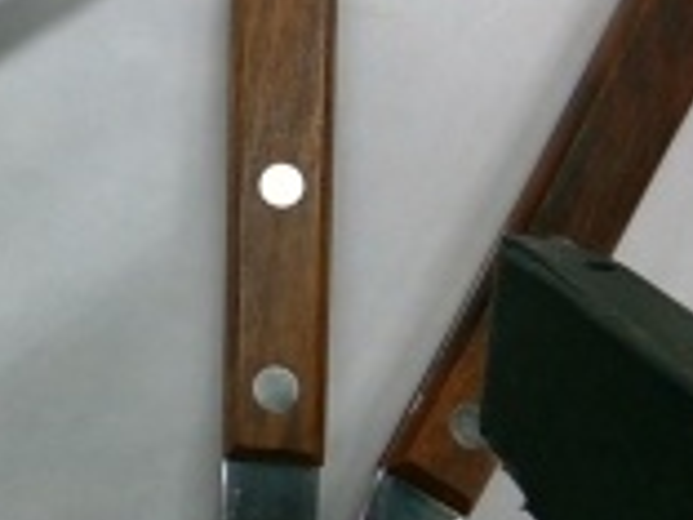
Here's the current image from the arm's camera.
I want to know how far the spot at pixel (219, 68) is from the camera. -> Around 5.7 inches.
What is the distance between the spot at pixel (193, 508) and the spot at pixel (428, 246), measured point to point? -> Around 2.0 inches.
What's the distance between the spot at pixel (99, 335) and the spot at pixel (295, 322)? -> Around 1.1 inches.
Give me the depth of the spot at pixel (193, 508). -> Around 5.2 inches.
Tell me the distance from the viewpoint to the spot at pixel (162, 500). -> Around 5.2 inches.
